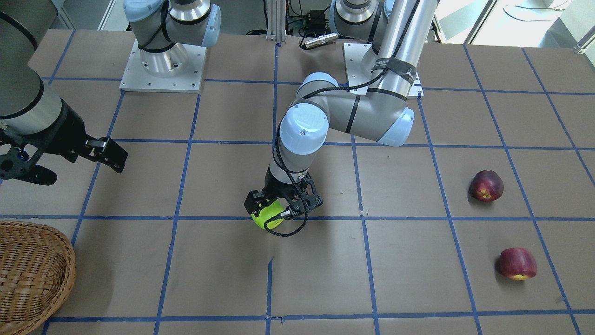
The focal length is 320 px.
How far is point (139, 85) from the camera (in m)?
1.042
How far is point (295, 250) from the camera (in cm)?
81.4
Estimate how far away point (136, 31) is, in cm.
94.0
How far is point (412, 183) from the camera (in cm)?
92.1
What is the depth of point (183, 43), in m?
0.957
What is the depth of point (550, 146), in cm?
101.3
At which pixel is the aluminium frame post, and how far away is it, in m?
(275, 13), 1.099 m
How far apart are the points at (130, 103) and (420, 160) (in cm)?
91.5
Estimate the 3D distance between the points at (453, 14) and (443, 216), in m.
2.368
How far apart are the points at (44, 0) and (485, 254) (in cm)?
99.6
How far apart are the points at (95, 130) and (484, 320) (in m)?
1.157
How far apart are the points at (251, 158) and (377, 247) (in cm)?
42.4
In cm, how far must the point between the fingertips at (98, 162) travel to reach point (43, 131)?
16.0
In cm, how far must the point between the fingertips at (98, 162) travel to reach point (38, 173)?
17.4
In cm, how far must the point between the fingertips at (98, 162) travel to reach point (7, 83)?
25.8
